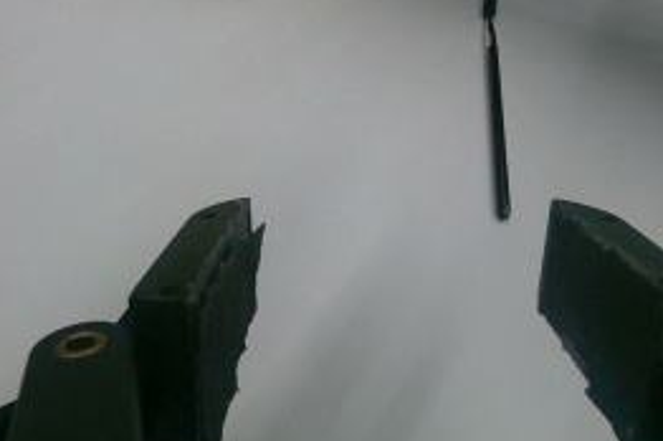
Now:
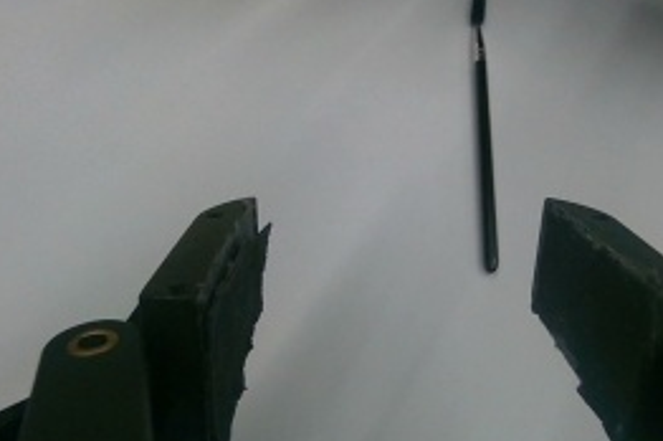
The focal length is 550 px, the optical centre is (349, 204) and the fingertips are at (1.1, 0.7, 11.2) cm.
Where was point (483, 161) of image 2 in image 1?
[496, 134]
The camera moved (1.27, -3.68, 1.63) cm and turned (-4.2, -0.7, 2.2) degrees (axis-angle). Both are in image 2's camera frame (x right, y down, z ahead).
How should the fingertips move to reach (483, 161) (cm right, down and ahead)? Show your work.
Match in image 1: (496, 134)
Lens distortion: small
Without the rotation = (496, 134) rotated by (4.2, 0.7, -2.2) degrees = (501, 86)
Parallax in y = 86 - 161 = -75 px
Pixels from centre = 86 - 204 = -118 px
Depth = (focal length * move down - pixels from centre * move ahead) / parallax = (550 * (-3.68) - (-118) * 1.63) / (-75) = (-2024 - (-192.34)) / (-75) = -1831.66 / (-75) = 24.4 cm
Right of the camera = (x - centre x) * depth / focal length = (483 - 349) * 24.4 / 550 = 5.9 cm
Down from the camera = (y - centre y) * depth / focal length = (161 - 204) * 24.4 / 550 = -1.9 cm
From the fingertips = (right, down, depth) - fingertips = (5.9, -1.9, 24.4) - (1.1, 0.7, 11.2) = (4.8, -2.6, 13.2) cm
Between the fingers? no
